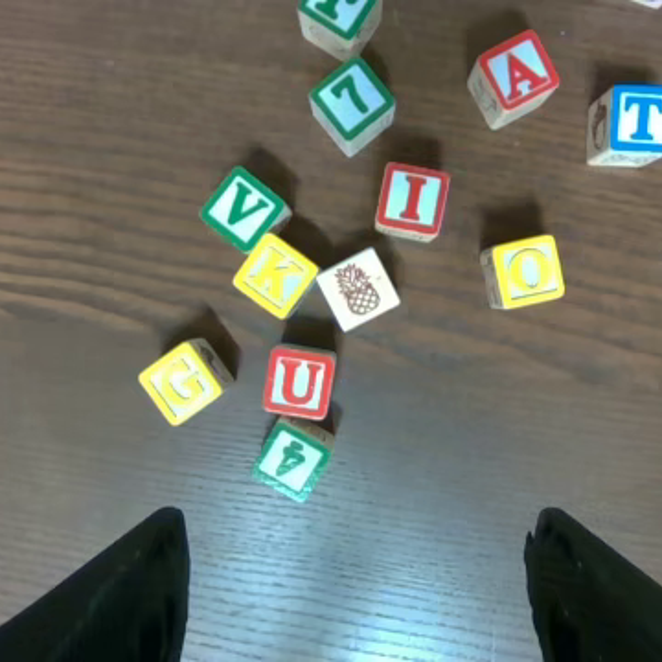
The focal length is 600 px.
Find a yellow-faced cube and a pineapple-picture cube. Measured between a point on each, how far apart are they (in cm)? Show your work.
Yellow-faced cube: pixel (523, 265), depth ~ 27.7 cm
Pineapple-picture cube: pixel (355, 284), depth ~ 27.8 cm
Difference across the image ~ 7.8 cm
Depth difference = 27.8 - 27.7 = 0.1 cm
Total distance = sqrt(difference across the image**2 + depth difference**2) = sqrt(7.8**2 + 0.1**2) = 7.8 cm
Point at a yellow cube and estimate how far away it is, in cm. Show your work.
Position in the image: (188, 377)
Edges: (155, 402), (218, 357)
Apparent size = sqrt((218 - 155)**2 + (402 - 357)**2) = 77 px
Real size ~ 3.6 cm
Distance from the camera = focal length * real size / apparent size = 600 * 3.6 / 77 = 28.1 cm
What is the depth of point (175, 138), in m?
0.306
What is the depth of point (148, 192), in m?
0.307
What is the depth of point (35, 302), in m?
0.311
